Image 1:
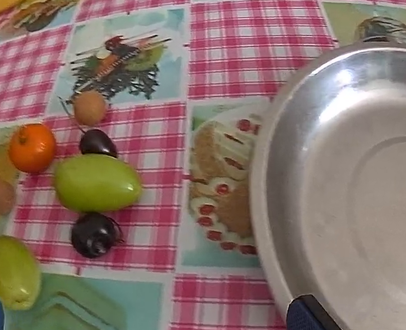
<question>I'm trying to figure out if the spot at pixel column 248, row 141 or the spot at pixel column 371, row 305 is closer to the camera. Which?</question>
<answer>The spot at pixel column 371, row 305.</answer>
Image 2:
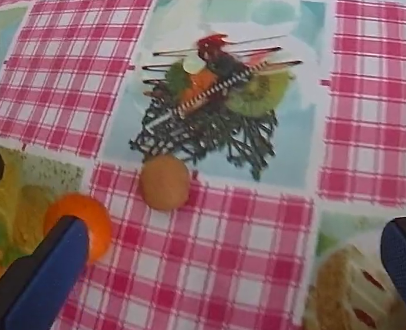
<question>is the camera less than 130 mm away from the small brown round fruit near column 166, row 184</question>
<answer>No.</answer>
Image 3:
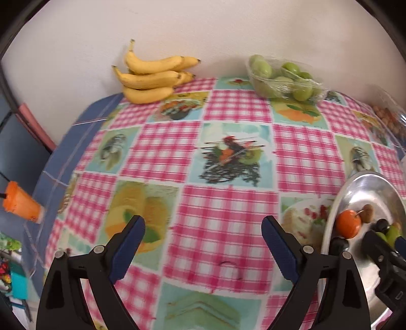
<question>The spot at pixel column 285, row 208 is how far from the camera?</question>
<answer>167 mm.</answer>
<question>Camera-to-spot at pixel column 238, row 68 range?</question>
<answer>340 mm.</answer>
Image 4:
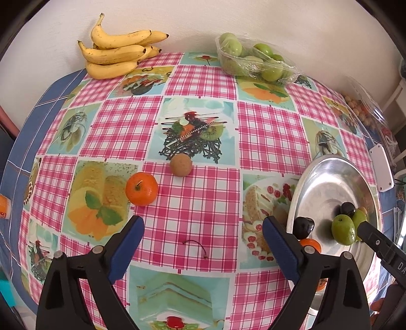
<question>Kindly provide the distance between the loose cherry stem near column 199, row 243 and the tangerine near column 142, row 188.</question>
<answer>85 mm.</answer>
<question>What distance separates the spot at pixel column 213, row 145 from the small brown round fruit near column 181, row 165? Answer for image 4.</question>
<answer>59 mm.</answer>
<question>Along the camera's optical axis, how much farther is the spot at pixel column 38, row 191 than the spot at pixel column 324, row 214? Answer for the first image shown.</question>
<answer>35 mm.</answer>
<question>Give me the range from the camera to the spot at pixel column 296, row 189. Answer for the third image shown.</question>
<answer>176 mm.</answer>
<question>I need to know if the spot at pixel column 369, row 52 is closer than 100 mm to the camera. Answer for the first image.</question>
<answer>No.</answer>
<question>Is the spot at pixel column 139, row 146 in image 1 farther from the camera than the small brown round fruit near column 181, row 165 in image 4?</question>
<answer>Yes.</answer>
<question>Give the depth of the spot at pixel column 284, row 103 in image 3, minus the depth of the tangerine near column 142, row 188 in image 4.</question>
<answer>114 mm.</answer>
